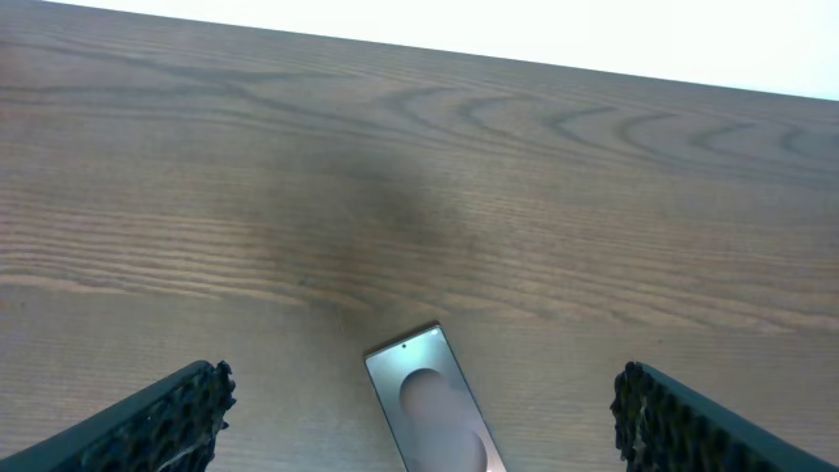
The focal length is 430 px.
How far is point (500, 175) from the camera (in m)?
0.488
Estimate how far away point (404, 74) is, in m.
0.535
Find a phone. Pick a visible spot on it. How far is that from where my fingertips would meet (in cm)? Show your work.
Where the fingertips would meet: pixel (418, 386), depth ≈ 9.5 cm
Phone: pixel (433, 413), depth ≈ 36.1 cm
Forward = object depth − fingertip depth = 36.1 − 9.5 = 26.6 cm
Right of the fingertips ≈ 1.0 cm
Down from the fingertips ≈ 11.7 cm
Distance = √(forward² + right² + down²) = √(26.6² + 1.0² + 11.7²) = 29.1 cm
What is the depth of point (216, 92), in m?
0.487
